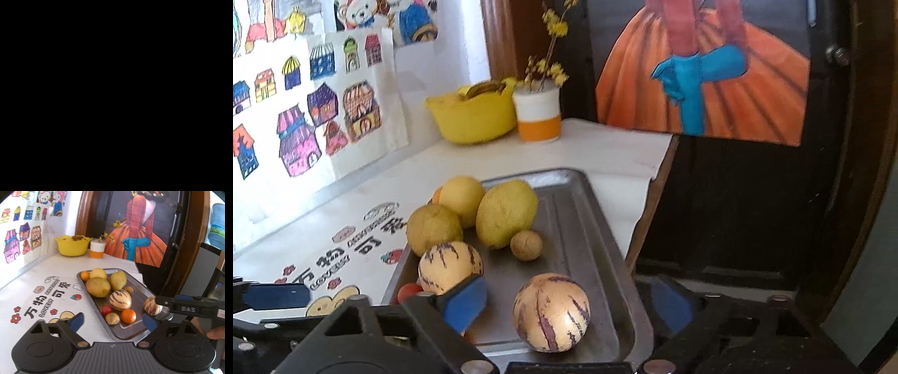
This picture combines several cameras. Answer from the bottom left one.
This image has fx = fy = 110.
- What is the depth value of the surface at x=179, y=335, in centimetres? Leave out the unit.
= 6.0
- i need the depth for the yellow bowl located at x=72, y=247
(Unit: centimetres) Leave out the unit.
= 46.5
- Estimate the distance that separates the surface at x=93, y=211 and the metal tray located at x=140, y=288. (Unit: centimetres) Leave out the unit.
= 64.5
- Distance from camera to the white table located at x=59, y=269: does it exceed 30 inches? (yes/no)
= no
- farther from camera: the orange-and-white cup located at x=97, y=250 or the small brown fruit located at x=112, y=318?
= orange-and-white cup
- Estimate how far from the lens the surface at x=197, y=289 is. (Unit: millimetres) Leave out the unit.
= 561
